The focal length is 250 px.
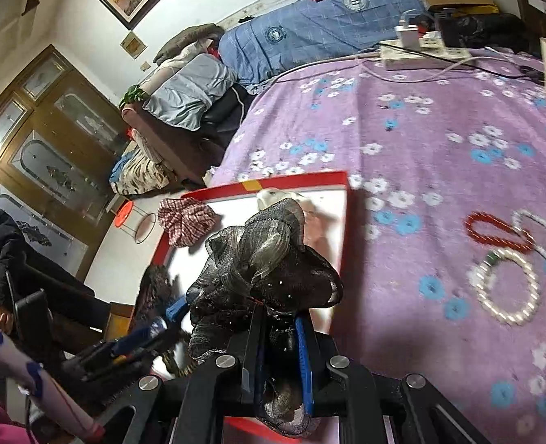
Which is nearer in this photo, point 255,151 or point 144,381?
point 144,381

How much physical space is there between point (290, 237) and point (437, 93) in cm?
38.1

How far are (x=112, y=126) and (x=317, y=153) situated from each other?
3.635 metres

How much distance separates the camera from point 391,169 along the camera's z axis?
261mm

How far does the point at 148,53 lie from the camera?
6.400ft

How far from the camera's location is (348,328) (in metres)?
0.194

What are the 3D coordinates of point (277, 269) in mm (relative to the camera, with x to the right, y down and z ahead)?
(2, 19, 99)

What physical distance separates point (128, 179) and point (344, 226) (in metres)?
2.639

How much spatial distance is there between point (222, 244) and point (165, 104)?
5.286ft

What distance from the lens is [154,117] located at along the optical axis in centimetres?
141.6

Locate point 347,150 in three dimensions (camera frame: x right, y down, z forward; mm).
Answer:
(97, -96, 310)

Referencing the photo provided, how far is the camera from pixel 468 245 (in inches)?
6.89

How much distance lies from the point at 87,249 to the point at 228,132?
2659mm

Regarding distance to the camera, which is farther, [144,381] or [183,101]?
[183,101]

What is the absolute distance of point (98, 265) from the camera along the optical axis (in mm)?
2484

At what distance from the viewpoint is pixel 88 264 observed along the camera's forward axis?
265.8 centimetres

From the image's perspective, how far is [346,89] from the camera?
401 millimetres

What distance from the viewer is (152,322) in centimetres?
24.2

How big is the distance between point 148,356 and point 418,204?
0.289 metres

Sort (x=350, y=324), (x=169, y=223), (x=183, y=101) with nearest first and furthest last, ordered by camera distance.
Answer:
1. (x=350, y=324)
2. (x=169, y=223)
3. (x=183, y=101)

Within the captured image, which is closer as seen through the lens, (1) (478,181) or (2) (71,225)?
(1) (478,181)

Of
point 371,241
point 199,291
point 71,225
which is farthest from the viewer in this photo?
point 71,225

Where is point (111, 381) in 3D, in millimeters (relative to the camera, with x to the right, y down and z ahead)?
(-121, 114, 128)
